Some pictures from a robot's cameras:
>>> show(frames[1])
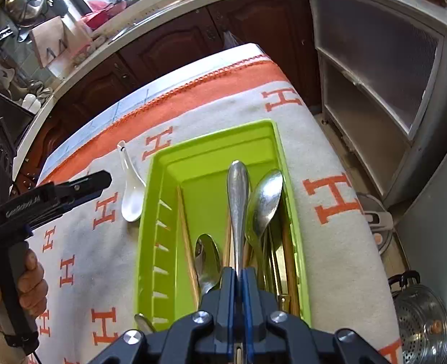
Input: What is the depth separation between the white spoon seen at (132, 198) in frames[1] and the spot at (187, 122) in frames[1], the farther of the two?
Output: 4.7 centimetres
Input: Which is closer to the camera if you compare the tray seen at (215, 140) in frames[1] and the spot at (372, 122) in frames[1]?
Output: The tray seen at (215, 140) in frames[1]
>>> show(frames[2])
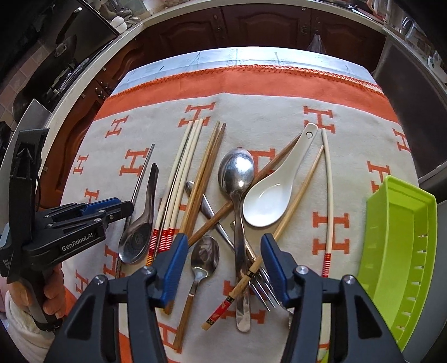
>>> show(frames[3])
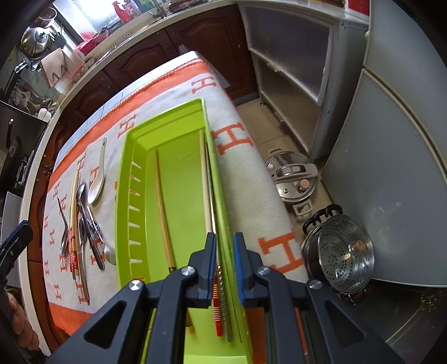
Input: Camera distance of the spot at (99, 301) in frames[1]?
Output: 19.4 centimetres
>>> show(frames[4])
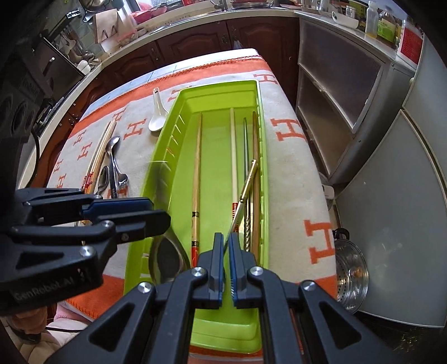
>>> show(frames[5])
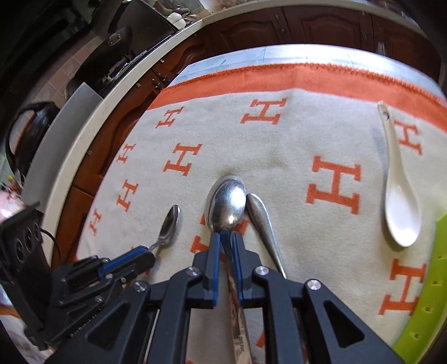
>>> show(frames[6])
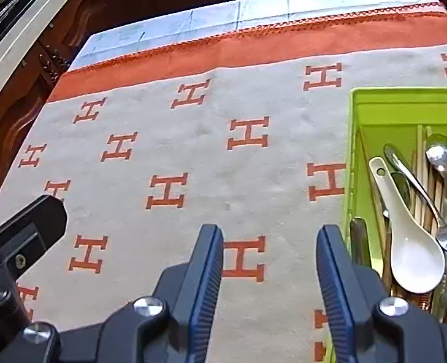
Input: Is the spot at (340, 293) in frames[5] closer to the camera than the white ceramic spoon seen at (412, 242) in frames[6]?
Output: Yes
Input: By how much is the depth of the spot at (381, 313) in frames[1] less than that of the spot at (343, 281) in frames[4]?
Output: 29.9 centimetres
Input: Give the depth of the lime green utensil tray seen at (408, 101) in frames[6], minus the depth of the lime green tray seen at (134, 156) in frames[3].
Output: 12.5 centimetres
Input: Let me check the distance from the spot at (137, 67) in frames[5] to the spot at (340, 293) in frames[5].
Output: 59.6 centimetres
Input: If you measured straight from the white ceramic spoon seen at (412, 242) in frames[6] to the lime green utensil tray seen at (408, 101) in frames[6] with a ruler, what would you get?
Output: 14.6 centimetres
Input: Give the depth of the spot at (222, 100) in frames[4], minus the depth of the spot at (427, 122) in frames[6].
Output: -10.4 centimetres
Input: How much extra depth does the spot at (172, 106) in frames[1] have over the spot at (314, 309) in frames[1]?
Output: 20.8 centimetres
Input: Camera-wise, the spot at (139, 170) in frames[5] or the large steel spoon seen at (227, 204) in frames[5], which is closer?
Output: The large steel spoon seen at (227, 204) in frames[5]
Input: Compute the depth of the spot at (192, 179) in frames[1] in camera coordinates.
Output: 22.7 centimetres
